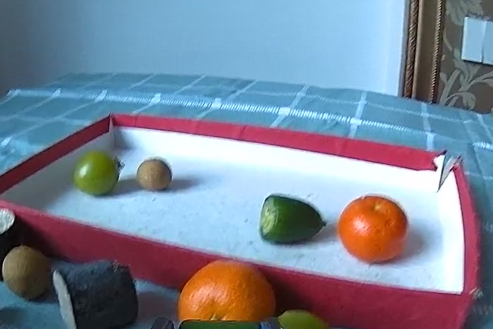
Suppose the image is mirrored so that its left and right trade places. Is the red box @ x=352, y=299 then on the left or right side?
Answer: Left
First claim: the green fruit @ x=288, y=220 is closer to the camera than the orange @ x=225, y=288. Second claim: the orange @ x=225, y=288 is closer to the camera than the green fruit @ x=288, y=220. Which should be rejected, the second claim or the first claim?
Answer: The first claim
